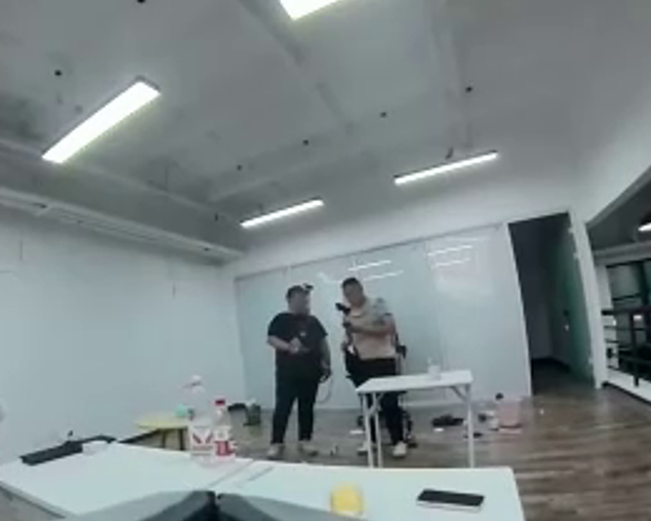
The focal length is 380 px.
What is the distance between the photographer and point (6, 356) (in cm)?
264.5

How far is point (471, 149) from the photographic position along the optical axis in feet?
17.541

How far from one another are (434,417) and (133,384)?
3.646 m

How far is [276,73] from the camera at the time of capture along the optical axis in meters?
3.554

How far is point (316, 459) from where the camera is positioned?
121.80 inches

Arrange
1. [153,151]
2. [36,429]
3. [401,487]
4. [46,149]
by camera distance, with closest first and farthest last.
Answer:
[401,487]
[46,149]
[36,429]
[153,151]

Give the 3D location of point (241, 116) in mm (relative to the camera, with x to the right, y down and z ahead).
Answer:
(-876, -1630, 4098)

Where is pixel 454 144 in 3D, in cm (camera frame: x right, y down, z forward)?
(183.5, -163.2, 542.4)

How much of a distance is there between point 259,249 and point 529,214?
402.6 centimetres

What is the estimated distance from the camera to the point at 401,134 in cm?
480.5

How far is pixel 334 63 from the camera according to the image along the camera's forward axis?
11.840ft

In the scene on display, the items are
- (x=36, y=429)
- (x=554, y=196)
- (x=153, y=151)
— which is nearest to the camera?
(x=36, y=429)

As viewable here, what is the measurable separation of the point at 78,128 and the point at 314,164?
3313 millimetres

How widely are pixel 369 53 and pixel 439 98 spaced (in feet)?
4.412

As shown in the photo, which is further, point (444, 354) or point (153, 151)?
point (444, 354)

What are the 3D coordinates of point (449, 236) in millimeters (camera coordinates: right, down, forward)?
(1714, -341, 5388)

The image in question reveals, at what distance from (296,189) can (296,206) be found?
4.089ft

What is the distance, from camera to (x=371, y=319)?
3.469m

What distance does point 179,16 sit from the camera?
2.521 meters

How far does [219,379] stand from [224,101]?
13.081ft

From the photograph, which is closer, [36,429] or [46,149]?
[46,149]

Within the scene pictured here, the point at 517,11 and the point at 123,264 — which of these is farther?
the point at 123,264

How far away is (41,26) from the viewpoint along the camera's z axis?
2.061 m
